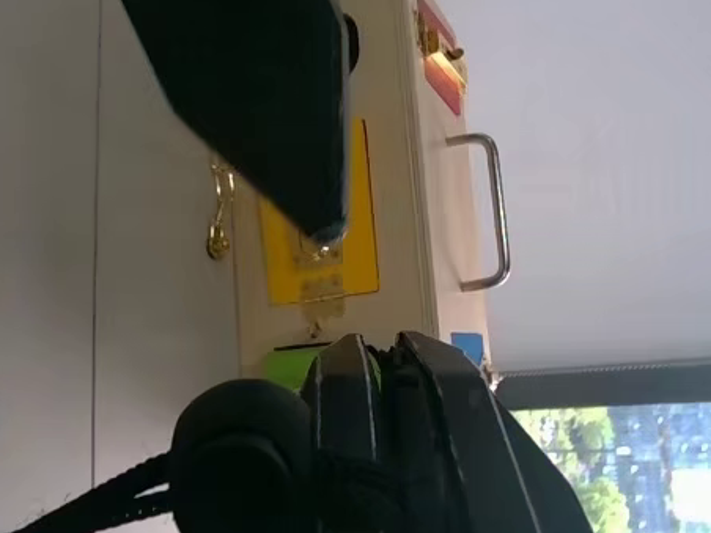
For this image, determine the depth of the spot at pixel (644, 433). Give it in inches. 38.2
Say how far the spot at pixel (442, 387) is from the spot at pixel (644, 433). Give it in inches. 40.4
Distance of the spot at pixel (628, 420) from the lens? Give it in inches. 38.4
How far does the spot at pixel (595, 389) lie from the point of view of this shot? Give it in inches. 36.6
Please tell me the depth of the spot at pixel (260, 389) as seen from the camera. Give it in inches. 2.7
closer to camera: the spot at pixel (442, 387) or the spot at pixel (585, 389)? spot at pixel (442, 387)
How far away does the spot at pixel (477, 334) sit from the point where this was shot? Give it in inches. 15.8
